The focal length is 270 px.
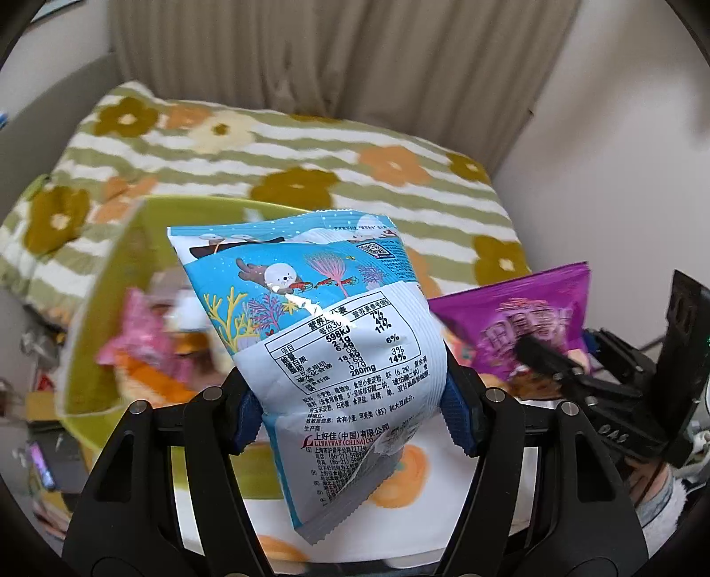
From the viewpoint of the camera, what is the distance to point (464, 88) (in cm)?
100.5

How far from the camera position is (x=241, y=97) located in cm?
100.8

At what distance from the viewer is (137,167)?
69.0 cm

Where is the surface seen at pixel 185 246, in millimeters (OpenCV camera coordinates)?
(-59, -10, 82)

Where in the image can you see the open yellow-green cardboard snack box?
(111,284)

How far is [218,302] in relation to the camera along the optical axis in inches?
3.12

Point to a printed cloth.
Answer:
(400, 524)

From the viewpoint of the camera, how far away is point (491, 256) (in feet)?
2.853

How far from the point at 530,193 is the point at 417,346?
128.9 cm

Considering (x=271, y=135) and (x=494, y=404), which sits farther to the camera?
(x=271, y=135)

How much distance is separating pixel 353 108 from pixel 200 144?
709 mm

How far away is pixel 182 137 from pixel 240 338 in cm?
114.2

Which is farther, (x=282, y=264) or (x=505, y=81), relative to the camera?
(x=505, y=81)

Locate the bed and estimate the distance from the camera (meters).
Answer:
(400, 147), 1.100 meters

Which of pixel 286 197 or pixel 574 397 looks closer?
pixel 574 397

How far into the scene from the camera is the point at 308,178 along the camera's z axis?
87.7 centimetres

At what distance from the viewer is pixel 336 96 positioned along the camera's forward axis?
104.3 centimetres

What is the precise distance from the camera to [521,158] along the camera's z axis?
109.1 centimetres

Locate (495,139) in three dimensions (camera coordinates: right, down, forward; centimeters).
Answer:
(73.2, -71.5, 116.6)

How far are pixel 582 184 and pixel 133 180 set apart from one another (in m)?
1.638

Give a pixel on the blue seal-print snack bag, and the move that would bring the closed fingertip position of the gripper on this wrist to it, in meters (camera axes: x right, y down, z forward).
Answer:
(329, 320), offset (-0.008, -0.021, -0.047)
